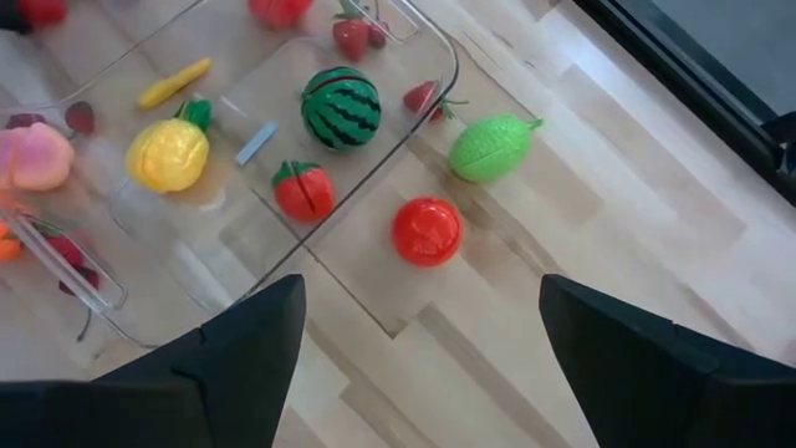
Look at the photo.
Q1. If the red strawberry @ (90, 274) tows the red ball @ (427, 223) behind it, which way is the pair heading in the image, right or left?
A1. left

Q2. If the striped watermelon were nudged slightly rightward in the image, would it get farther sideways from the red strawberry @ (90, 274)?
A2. yes

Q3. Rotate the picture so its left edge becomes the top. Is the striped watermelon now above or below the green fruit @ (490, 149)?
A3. above

